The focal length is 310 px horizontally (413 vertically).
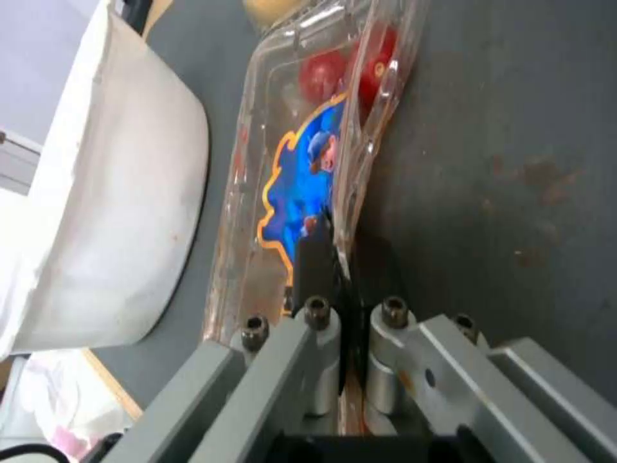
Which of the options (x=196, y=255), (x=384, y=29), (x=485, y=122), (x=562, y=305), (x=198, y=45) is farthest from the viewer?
(x=198, y=45)

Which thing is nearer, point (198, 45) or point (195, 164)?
point (195, 164)

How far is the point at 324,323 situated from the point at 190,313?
151 mm

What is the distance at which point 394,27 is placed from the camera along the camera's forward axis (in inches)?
5.49

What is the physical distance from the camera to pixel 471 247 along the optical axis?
11.1 cm

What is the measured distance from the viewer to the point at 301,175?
15.7 centimetres

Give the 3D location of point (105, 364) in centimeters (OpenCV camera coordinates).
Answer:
(-19.2, 9.3, 29.0)

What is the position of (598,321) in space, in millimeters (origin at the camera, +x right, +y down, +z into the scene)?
(79, 19, 86)

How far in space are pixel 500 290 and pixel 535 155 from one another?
35mm

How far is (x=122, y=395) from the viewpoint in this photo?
0.254m

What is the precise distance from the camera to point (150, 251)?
213 millimetres

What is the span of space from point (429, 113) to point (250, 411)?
0.359 feet

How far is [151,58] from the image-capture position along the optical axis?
9.22 inches

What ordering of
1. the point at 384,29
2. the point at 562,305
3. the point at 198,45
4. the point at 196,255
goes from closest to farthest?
the point at 562,305 < the point at 384,29 < the point at 196,255 < the point at 198,45

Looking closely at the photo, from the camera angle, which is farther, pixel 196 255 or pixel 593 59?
pixel 196 255

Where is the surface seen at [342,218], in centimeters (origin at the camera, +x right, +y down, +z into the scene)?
(1.3, -0.4, 12.4)

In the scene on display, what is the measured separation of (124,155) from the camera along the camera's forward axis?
19.5 centimetres

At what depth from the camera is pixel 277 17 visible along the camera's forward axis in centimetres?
20.9

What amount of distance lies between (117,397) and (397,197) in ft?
0.852

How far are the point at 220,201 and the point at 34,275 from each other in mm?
110

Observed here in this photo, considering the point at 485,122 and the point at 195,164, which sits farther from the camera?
the point at 195,164

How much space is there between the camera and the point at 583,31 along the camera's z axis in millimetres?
97
